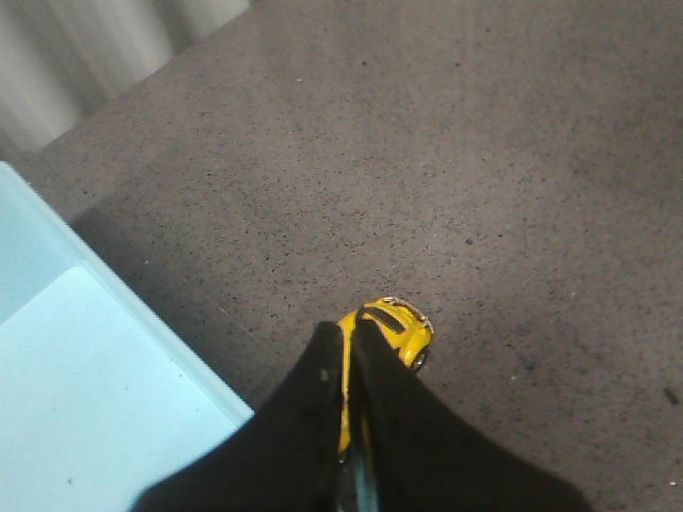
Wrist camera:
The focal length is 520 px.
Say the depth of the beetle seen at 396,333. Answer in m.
about 0.285 m
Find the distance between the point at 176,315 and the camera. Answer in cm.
about 35.1 cm
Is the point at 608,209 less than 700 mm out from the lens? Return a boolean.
true
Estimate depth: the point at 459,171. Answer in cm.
about 39.6 cm
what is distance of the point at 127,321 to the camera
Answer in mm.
about 343 mm
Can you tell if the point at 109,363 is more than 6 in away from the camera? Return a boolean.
true
